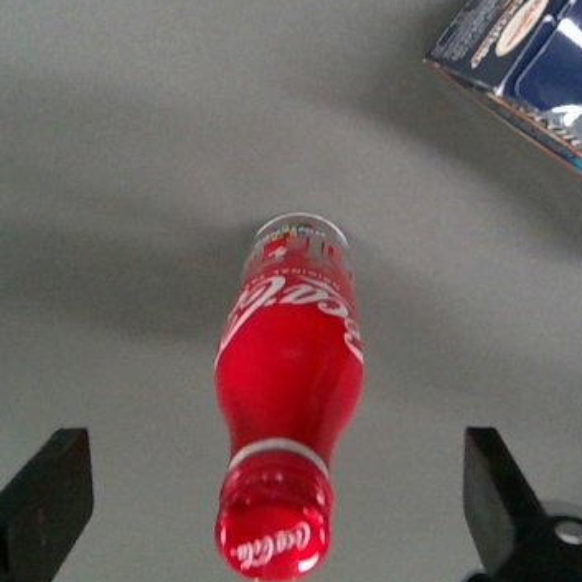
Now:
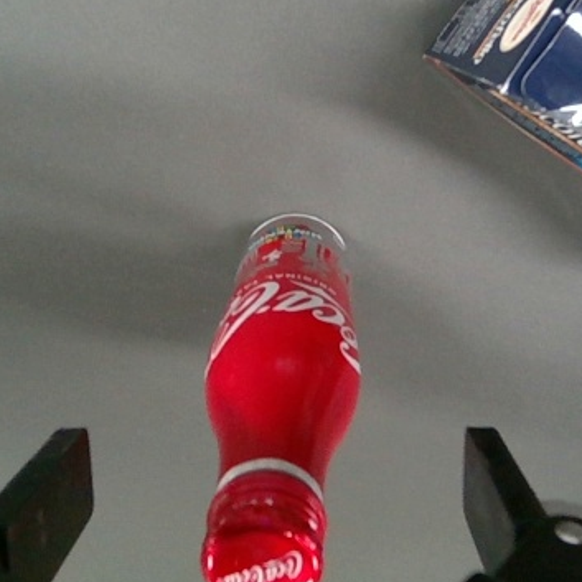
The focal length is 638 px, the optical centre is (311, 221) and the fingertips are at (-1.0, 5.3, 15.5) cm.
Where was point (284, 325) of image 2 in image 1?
[290, 316]
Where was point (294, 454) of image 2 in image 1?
[301, 435]
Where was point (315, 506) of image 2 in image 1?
[322, 484]
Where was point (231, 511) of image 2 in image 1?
[243, 487]
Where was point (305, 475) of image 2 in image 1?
[313, 454]
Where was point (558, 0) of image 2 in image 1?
[549, 8]
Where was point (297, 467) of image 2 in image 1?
[305, 447]
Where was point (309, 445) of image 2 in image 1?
[315, 428]
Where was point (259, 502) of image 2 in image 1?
[270, 477]
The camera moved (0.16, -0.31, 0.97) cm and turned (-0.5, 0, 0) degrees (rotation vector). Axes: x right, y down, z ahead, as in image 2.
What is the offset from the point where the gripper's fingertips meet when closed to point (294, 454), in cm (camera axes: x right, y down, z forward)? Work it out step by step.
Same point in image 1: (301, 435)
Lens distortion: small
Without the rotation = (301, 435) rotated by (0.5, 0, 0) degrees = (301, 429)
Disparity in y = 429 − 454 = -25 px
Pixels from centre = 429 − 221 = 208 px
Depth = (focal length × move down − pixels from centre × move ahead) / disparity = (638 × (-0.31) − 208 × 0.97) / (-25) = (-197.78 − 201.76) / (-25) = -399.54 / (-25) = 16.0 cm
Right of the camera = (x − centre x) × depth / focal length = (294 − 311) × 16.0 / 638 = -0.4 cm
Down from the camera = (y − centre y) × depth / focal length = (454 − 221) × 16.0 / 638 = 5.8 cm
Offset = (right, down, depth) − fingertips = (-0.4, 5.8, 16.0) − (-1.0, 5.3, 15.5) = (0.6, 0.5, 0.5) cm
Between the fingers? yes
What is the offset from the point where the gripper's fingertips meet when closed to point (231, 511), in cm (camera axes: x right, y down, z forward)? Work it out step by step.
Same point in image 1: (243, 487)
Lens distortion: small
Without the rotation = (243, 487) rotated by (0.5, 0, 0) degrees = (243, 480)
Disparity in y = 480 − 511 = -31 px
Pixels from centre = 480 − 221 = 259 px
Depth = (focal length × move down − pixels from centre × move ahead) / disparity = (638 × (-0.31) − 259 × 0.97) / (-31) = (-197.78 − 251.23) / (-31) = -449.01 / (-31) = 14.5 cm
Right of the camera = (x − centre x) × depth / focal length = (231 − 311) × 14.5 / 638 = -1.8 cm
Down from the camera = (y − centre y) × depth / focal length = (511 − 221) × 14.5 / 638 = 6.6 cm
Offset = (right, down, depth) − fingertips = (-1.8, 6.6, 14.5) − (-1.0, 5.3, 15.5) = (-0.8, 1.3, -1.0) cm
Between the fingers? maybe
